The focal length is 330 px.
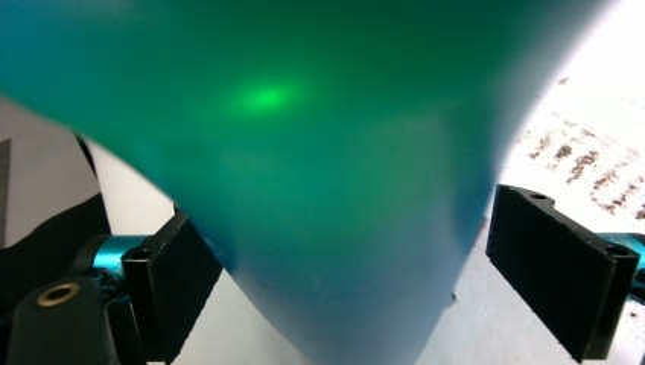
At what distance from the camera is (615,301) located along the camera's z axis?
65 millimetres

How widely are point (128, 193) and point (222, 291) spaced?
9.9 centimetres

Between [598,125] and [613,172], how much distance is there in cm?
3.4

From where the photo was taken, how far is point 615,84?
20.6 centimetres

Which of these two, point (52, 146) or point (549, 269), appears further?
point (52, 146)

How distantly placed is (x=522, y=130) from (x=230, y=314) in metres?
0.194

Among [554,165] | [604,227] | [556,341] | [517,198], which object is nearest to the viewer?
[517,198]

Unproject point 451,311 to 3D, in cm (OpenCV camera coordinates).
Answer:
(5.7, 5.7, 14.6)

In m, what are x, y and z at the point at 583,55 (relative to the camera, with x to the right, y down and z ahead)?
(0.178, -0.086, 0.224)

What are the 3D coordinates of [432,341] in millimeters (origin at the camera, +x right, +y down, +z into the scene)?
(46, 67, 138)

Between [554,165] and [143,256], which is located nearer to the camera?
[143,256]

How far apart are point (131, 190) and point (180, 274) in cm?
16.7

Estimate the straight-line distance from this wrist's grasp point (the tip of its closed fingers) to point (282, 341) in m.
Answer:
0.082

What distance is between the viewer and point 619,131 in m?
0.187

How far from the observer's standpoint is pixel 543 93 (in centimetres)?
21.0

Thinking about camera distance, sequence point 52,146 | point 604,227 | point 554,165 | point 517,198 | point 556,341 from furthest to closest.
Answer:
1. point 52,146
2. point 554,165
3. point 604,227
4. point 556,341
5. point 517,198

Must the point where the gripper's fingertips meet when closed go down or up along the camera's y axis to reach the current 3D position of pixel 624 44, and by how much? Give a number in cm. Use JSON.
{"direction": "up", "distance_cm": 10.0}

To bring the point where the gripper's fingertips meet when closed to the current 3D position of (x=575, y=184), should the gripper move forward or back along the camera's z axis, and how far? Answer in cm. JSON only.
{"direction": "forward", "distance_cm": 6.0}

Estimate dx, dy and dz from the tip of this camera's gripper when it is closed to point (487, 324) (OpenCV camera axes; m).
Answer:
(0.063, 0.055, 0.029)

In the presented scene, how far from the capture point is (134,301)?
6.4 centimetres

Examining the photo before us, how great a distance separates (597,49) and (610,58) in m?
0.011

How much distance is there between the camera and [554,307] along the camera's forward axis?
78 mm

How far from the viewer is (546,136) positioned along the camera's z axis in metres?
0.192

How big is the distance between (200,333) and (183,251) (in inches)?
3.99

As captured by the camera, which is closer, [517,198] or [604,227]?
[517,198]

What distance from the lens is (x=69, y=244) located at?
12.67 inches

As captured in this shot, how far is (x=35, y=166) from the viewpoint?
117.3cm
